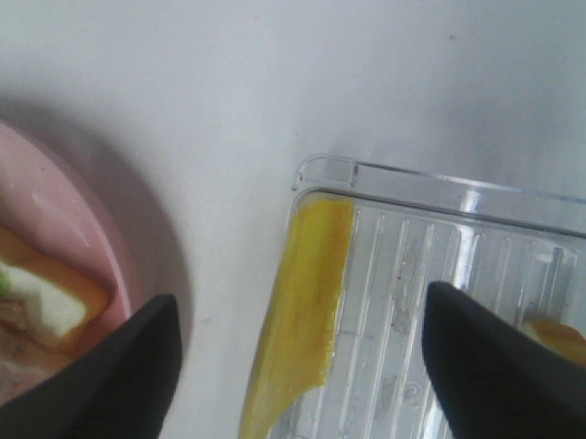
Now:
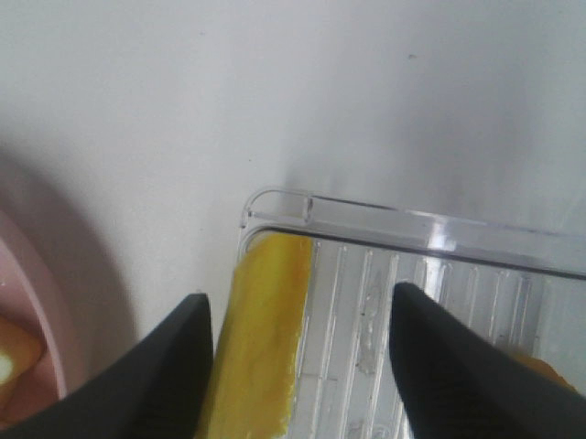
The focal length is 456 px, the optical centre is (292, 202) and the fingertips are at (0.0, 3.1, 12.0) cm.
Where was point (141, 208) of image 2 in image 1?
[197, 175]
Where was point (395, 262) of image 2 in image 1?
[430, 231]
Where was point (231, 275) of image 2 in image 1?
[282, 234]
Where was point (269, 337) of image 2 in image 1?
[313, 295]
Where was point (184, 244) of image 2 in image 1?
[236, 208]
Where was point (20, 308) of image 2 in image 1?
[98, 267]
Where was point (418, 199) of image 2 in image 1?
[456, 169]
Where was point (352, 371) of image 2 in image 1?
[387, 331]
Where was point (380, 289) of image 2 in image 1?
[415, 255]
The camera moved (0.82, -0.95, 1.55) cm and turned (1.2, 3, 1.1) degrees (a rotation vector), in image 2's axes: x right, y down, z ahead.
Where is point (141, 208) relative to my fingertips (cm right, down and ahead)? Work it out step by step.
Same point in image 1: (197, 175)
Lens distortion: small
With the camera's turn undone = (197, 175) rotated by (-1.2, -3, -1.1) degrees = (171, 186)
Disparity in x = 171 - 141 = 30 px
Pixels from centre = 171 - 292 = -121 px
Depth = (focal length * move right - pixels from centre * move ahead) / disparity = (456 * 0.82 - (-121) * 1.55) / 30 = (373.92 - (-187.55)) / 30 = 561.47 / 30 = 18.7 cm
Right of the camera = (x - centre x) * depth / focal length = (141 - 292) * 18.7 / 456 = -6.2 cm
Down from the camera = (y - centre y) * depth / focal length = (208 - 202) * 18.7 / 456 = 0.2 cm
From the fingertips = (right, down, depth) - fingertips = (-6.2, 0.2, 18.7) - (0.0, 3.1, 12.0) = (-6.2, -2.9, 6.7) cm
Between the fingers? no
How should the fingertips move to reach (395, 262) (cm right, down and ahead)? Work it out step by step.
Same point in image 1: (430, 231)
Lens distortion: small
With the camera's turn undone = (430, 231) rotated by (-1.2, -3, -1.1) degrees = (405, 238)
Disparity in y = 238 - 262 = -24 px
Pixels from centre = 238 - 202 = 36 px
Depth = (focal length * move down - pixels from centre * move ahead) / disparity = (456 * (-0.95) - 36 * 1.55) / (-24) = (-433.2 - 55.8) / (-24) = -489 / (-24) = 20.4 cm
Right of the camera = (x - centre x) * depth / focal length = (395 - 292) * 20.4 / 456 = 4.6 cm
Down from the camera = (y - centre y) * depth / focal length = (262 - 202) * 20.4 / 456 = 2.7 cm
From the fingertips = (right, down, depth) - fingertips = (4.6, 2.7, 20.4) - (0.0, 3.1, 12.0) = (4.6, -0.4, 8.4) cm
Between the fingers? no
